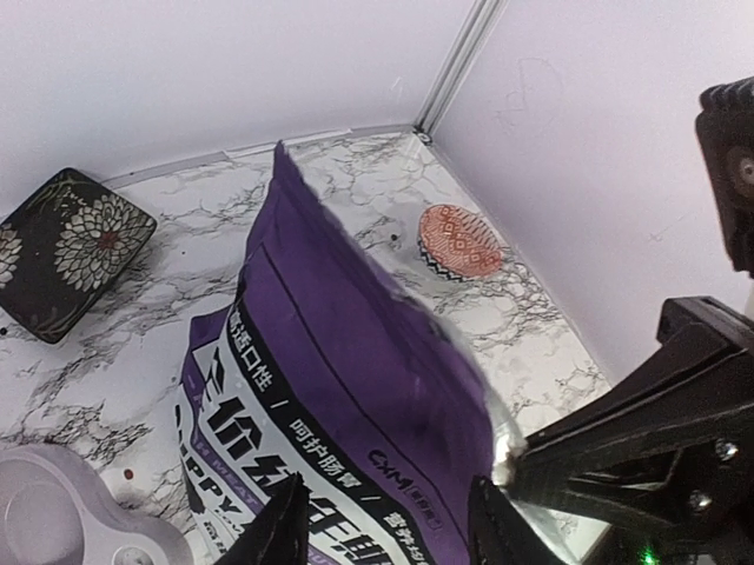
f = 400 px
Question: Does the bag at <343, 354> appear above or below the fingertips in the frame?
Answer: above

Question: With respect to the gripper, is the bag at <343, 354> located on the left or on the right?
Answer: left

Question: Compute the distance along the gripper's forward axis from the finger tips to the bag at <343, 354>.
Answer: approximately 1.9 in

